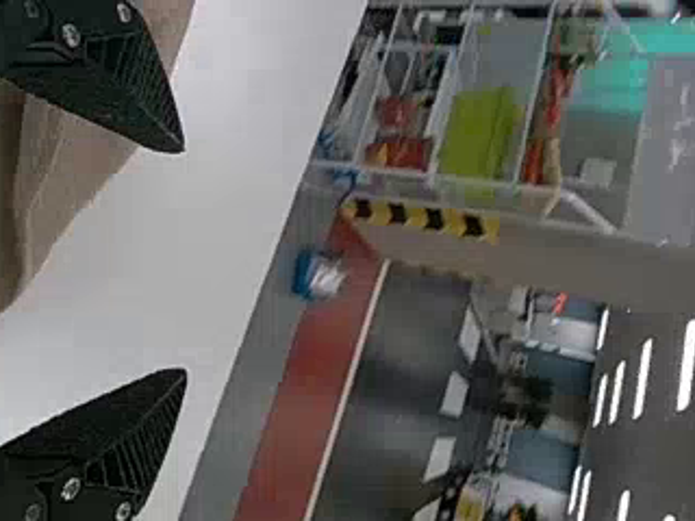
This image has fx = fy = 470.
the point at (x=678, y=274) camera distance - 191 cm
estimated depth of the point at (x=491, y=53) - 212 cm
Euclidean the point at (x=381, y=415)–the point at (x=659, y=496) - 405 cm
